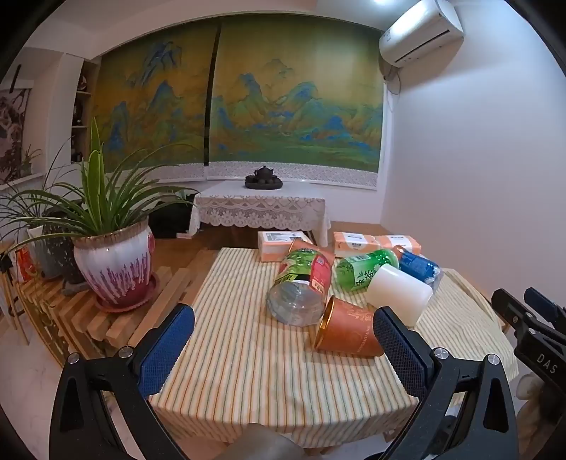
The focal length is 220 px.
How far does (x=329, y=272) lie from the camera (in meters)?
0.328

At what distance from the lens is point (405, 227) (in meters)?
1.482

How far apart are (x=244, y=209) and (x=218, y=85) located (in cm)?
122.5

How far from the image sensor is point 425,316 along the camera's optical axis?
313 mm

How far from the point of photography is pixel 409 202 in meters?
1.429

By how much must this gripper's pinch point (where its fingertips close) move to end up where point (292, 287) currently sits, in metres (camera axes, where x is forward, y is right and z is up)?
(0.144, 0.010, -0.024)

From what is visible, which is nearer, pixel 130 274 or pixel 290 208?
pixel 130 274

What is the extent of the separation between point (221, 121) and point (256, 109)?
30.0 cm

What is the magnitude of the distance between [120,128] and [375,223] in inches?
106.09

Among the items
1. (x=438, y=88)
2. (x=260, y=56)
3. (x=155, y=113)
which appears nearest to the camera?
(x=438, y=88)

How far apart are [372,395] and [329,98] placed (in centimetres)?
191.6

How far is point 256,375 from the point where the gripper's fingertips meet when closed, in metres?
0.151

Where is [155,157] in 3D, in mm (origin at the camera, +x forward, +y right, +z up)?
(1620, -1167, 756)

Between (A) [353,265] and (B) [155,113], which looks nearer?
(A) [353,265]

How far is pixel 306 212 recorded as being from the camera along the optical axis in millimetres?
1142

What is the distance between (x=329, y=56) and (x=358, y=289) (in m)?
1.951

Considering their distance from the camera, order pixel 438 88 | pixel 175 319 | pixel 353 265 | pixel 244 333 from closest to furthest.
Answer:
pixel 175 319, pixel 244 333, pixel 353 265, pixel 438 88

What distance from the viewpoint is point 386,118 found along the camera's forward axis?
155.1 centimetres

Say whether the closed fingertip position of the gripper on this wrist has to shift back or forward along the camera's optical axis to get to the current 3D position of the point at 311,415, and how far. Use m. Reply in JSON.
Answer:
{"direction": "forward", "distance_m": 0.038}

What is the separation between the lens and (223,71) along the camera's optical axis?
1378 mm

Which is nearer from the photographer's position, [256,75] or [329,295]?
[329,295]

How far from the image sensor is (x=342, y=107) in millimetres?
1534

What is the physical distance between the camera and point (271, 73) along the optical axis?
1.411 metres

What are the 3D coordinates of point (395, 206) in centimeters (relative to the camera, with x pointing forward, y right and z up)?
(163.2, 92.6, 28.8)

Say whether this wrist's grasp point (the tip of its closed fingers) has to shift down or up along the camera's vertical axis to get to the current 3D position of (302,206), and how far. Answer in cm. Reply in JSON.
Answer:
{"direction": "up", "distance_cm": 21.4}

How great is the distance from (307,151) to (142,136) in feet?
5.057

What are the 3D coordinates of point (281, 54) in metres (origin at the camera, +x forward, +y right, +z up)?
(1.339, -0.026, 1.581)
